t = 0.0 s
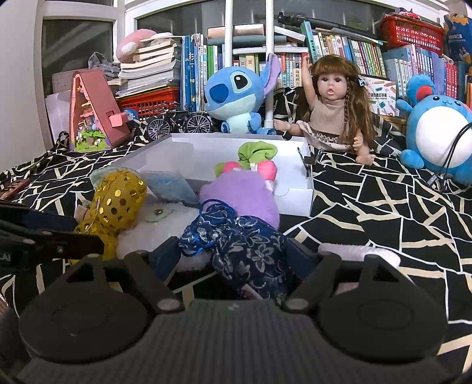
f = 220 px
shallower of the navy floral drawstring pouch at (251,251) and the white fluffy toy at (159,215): the navy floral drawstring pouch
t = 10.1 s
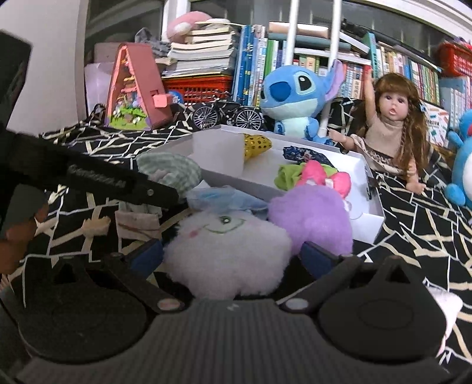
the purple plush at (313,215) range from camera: 6.8 inches
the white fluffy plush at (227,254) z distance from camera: 5.7 inches
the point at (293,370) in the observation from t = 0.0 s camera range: 1.4 inches
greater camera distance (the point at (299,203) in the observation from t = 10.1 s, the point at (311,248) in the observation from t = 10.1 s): the point at (299,203) in the observation from t = 10.1 s
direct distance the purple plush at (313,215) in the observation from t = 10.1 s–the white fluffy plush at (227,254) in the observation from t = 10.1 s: 3.1 inches
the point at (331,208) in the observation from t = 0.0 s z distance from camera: 10.0 inches
